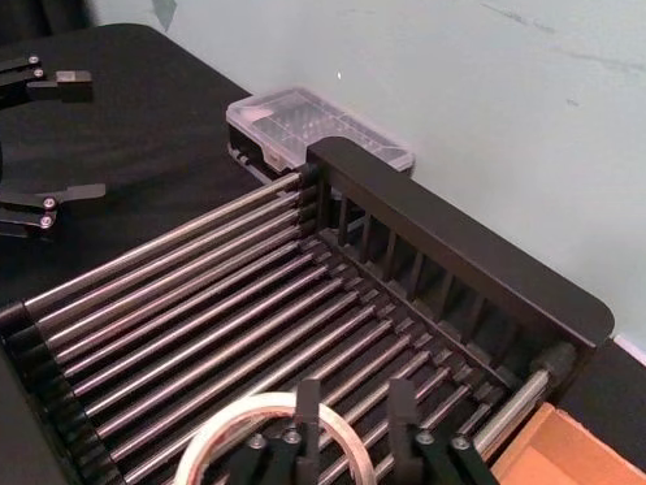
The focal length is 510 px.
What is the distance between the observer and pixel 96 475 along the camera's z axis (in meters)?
0.265

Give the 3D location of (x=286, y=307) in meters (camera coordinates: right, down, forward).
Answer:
(-0.025, 0.045, 0.357)

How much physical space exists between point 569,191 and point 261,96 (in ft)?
0.954

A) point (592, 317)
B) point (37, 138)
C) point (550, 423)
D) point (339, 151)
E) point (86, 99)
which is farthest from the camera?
point (37, 138)

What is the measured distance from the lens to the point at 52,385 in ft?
0.954

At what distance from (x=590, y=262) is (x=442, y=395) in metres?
0.136

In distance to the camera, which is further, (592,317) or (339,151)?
(339,151)

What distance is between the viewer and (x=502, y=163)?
35.9 cm

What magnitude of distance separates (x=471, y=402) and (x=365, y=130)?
0.810 ft

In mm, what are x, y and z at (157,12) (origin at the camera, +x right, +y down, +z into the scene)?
(-228, -318, 710)

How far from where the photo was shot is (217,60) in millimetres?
632

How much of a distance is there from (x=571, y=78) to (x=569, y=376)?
170 mm

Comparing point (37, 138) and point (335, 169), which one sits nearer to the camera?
point (335, 169)

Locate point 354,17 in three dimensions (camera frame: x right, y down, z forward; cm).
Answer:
(2.5, -18.2, 41.3)

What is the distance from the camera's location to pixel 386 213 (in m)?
0.318

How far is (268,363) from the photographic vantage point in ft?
1.052

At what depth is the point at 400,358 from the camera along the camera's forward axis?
0.330 m

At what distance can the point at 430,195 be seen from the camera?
12.43 inches

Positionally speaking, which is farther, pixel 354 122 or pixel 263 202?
pixel 354 122

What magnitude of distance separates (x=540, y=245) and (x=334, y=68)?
23.7 centimetres

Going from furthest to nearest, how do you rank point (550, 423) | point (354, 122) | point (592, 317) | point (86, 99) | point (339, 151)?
point (354, 122)
point (339, 151)
point (86, 99)
point (550, 423)
point (592, 317)

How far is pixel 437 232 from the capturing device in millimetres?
293

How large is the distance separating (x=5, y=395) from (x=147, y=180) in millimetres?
283
